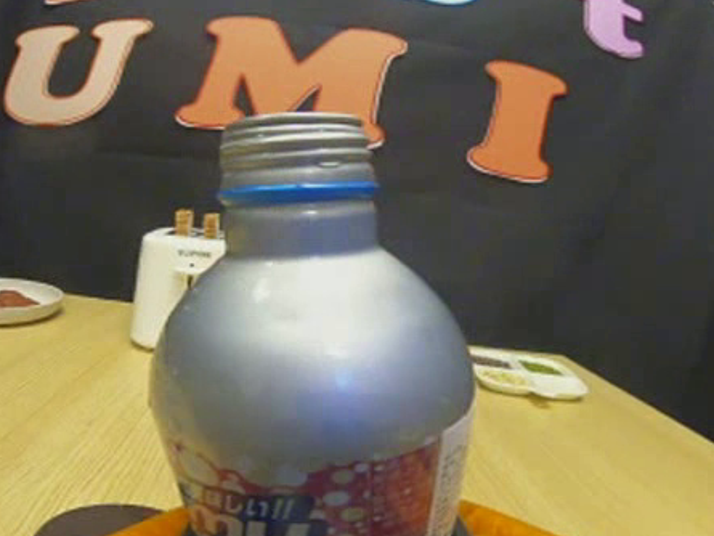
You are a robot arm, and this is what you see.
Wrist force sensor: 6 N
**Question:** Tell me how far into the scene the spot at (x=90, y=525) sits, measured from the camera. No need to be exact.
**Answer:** 22cm

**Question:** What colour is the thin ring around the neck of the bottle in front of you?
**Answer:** Blue

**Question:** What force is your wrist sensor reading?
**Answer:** 6 N

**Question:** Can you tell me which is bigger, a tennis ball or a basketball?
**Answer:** A basketball

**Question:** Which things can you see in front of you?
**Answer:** A bottle, a toaster, dishes, a table, wall letters

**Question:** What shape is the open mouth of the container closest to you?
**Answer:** Round

